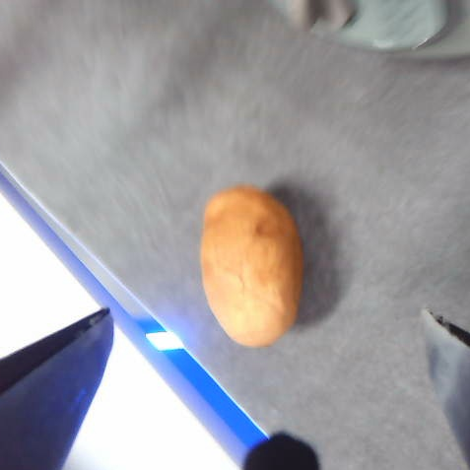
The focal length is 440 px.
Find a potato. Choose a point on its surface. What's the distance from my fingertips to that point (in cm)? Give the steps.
Where the fingertips would meet: at (275, 320), depth: about 13.4 cm
Potato: at (251, 251), depth: about 24.0 cm
Ahead = object depth - fingertip depth = 24.0 - 13.4 = 10.6 cm
Right of the fingertips: about -1.3 cm
Down from the fingertips: about -1.7 cm
Straight-line distance = sqrt(ahead^2 + right^2 + down^2) = sqrt(10.6^2 + (-1.3)^2 + (-1.7)^2) = 10.8 cm
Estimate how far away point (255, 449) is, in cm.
28.4
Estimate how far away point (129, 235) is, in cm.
33.2
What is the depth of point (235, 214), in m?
0.248
